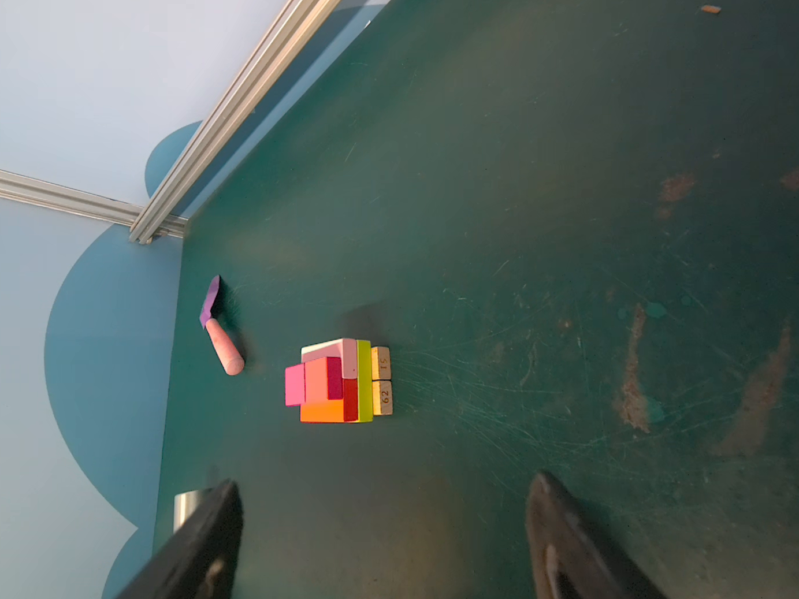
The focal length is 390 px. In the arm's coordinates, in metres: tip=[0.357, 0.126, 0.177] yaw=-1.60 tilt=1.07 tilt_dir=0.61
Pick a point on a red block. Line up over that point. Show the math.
Red block: at (322, 370)
Where the gripper would land: (607, 449)
Gap right in the picture ≈ -0.172 m
Gap up in the picture ≈ 0.047 m
Picture right, in the arm's axes = (cos(yaw), sin(yaw)) = (cos(-1.60), sin(-1.60)) = (-0.029, -1.000)
Picture up, in the arm's axes = (-sin(yaw), cos(yaw)) = (1.000, -0.029)
Move = gap right · picture right + gap up · picture up = -0.172 · (-0.029, -1.000) + 0.047 · (1.000, -0.029) = (0.052, 0.171) m
New position = tip + move = (0.357, 0.126) + (0.052, 0.171) = (0.409, 0.297) m
Distance to move = √(0.052² + 0.171²) = 0.179 m
Already lined up (within 0.02 m)? 0.179 ≥ 0.02, so no
